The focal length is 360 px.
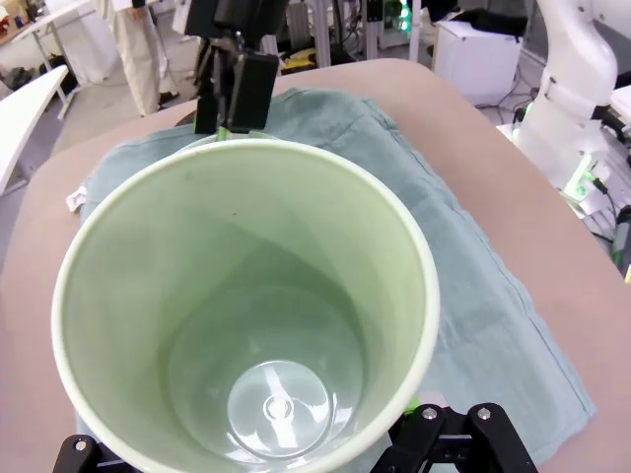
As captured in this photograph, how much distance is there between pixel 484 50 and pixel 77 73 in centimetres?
329.7

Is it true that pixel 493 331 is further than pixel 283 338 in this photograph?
Yes

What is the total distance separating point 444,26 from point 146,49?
1.620 metres

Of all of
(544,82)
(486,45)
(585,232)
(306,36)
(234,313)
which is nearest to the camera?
(234,313)

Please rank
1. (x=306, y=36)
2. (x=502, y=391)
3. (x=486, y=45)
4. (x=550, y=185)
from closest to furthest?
1. (x=502, y=391)
2. (x=550, y=185)
3. (x=486, y=45)
4. (x=306, y=36)

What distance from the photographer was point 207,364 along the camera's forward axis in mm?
147

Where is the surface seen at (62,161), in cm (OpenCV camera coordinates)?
(-34.0, -11.5, 40.6)

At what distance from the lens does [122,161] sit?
34.7cm

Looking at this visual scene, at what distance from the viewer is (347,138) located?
338mm

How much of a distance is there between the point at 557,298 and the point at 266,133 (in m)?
0.320

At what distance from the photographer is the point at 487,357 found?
0.200 meters

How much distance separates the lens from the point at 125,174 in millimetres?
338

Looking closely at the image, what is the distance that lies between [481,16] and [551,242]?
185.8 cm

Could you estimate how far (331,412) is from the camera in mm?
153

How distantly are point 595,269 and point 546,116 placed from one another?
0.287m

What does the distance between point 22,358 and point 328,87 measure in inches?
18.38

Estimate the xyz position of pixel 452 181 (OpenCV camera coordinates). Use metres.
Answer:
(0.138, -0.059, 0.319)

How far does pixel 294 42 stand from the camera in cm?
201.5

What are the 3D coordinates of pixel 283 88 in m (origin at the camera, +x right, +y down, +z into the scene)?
(-0.032, -0.208, 0.445)

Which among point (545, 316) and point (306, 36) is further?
point (306, 36)

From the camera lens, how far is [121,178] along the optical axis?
333 mm

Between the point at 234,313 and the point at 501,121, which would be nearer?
the point at 234,313

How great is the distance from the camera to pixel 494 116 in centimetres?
182.4
